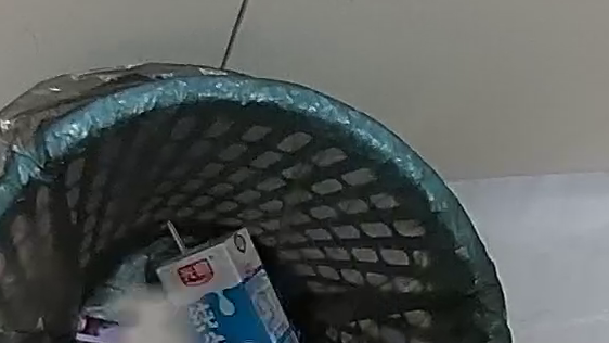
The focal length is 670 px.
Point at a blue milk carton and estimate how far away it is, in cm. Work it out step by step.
Location: (240, 319)
Endpoints: (195, 331), (276, 293)
Span in pixels = √((276 − 195)² + (331 − 293)²) = 89 px
Actual span ≈ 6.7 cm
Distance from the camera = focal length × actual span / span in pixels = 670 × 6.7 / 89 = 50.4 cm
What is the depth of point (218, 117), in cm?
31.7
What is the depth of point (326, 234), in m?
0.424
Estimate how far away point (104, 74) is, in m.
0.293
